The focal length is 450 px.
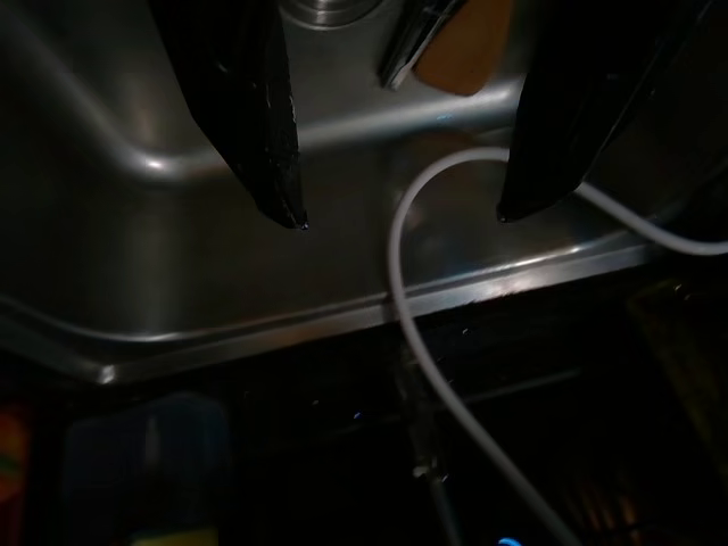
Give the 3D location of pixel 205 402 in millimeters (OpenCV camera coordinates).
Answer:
(-140, 105, 413)

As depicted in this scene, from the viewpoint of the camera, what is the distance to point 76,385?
0.365 m

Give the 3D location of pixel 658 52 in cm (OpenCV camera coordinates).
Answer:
(4.1, -3.2, 6.1)

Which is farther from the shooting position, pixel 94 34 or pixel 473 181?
pixel 473 181

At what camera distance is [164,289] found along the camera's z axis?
383 mm

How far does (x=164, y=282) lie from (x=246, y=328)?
0.080 metres

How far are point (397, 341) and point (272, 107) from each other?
353mm

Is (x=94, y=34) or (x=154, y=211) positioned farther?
(x=154, y=211)

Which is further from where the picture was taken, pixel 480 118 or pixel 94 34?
pixel 480 118

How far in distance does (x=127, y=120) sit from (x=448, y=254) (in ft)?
0.990

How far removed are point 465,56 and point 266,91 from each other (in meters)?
0.389

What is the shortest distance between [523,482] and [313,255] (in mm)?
246

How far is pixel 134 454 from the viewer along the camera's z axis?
383mm

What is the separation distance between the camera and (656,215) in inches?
14.96

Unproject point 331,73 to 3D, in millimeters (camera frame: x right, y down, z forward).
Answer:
(-26, -194, 412)

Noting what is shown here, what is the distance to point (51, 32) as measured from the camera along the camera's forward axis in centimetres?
31.4

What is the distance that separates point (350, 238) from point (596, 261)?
222mm

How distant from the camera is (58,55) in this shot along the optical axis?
324mm

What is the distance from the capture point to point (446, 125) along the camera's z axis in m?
0.459

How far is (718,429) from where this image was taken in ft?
1.305

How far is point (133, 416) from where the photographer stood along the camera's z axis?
398 mm
